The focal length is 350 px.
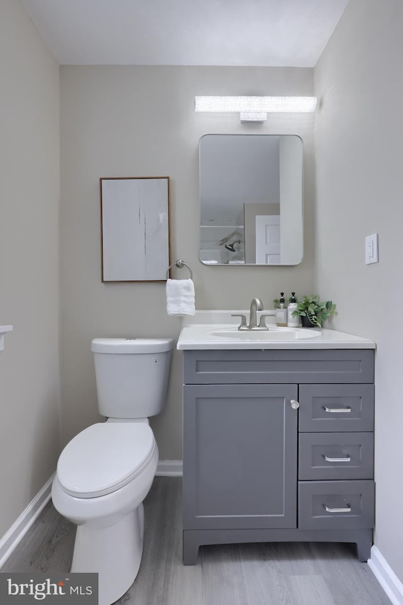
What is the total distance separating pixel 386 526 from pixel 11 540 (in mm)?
1376

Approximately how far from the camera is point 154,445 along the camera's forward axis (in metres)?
1.33

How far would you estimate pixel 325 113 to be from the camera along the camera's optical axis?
174cm

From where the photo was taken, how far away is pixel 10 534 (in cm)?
134

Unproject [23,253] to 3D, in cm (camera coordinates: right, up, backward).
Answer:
(-77, 21, -151)

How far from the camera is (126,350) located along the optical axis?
1.66 m

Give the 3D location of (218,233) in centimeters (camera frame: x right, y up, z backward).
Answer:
(9, 37, -186)

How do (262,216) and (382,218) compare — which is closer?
(382,218)

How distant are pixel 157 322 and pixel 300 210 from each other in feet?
3.20

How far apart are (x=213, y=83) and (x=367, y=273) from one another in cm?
133

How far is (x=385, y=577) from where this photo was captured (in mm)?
1174

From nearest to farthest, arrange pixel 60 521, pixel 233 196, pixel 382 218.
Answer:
pixel 382 218 < pixel 60 521 < pixel 233 196

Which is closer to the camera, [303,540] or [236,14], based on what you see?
[303,540]

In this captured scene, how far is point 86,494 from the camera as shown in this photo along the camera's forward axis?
1029 mm

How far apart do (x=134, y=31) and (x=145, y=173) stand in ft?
2.06

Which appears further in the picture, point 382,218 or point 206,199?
point 206,199

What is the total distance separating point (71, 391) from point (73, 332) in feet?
1.06

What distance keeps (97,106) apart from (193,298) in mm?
1163

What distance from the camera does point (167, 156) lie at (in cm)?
188

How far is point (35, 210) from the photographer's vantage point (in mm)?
1616

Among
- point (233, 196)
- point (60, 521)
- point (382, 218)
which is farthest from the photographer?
point (233, 196)

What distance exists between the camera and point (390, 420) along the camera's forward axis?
3.81ft

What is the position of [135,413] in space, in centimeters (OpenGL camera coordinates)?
(-32, -54, -170)
